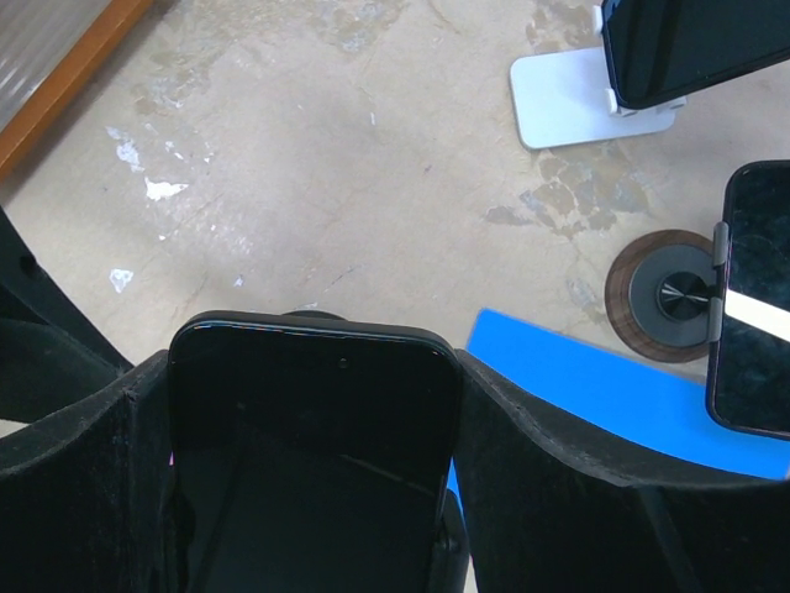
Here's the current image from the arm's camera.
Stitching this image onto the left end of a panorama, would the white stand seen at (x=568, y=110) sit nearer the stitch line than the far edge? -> yes
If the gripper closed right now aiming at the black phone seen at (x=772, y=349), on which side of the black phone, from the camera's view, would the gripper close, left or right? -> left
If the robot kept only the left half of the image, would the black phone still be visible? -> no
